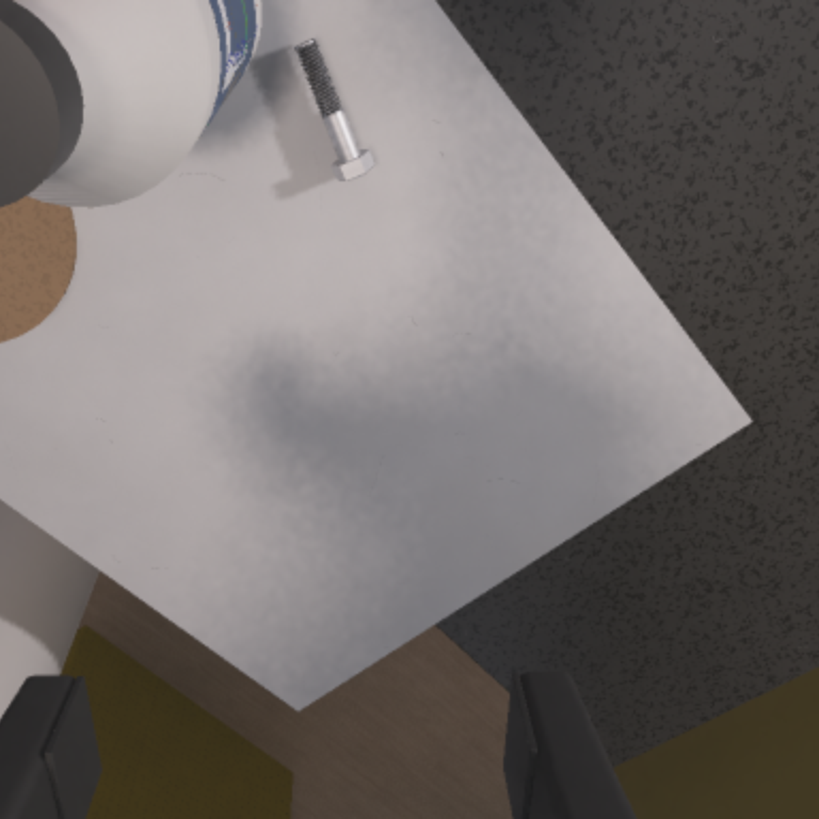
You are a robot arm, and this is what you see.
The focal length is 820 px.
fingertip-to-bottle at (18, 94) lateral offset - 4.0 cm left
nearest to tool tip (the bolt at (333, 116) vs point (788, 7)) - The bolt at (333, 116)
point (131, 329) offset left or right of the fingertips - 8.0 cm left
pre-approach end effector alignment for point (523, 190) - 6.9 cm right / 4.8 cm up
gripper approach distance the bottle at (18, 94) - 2.9 cm
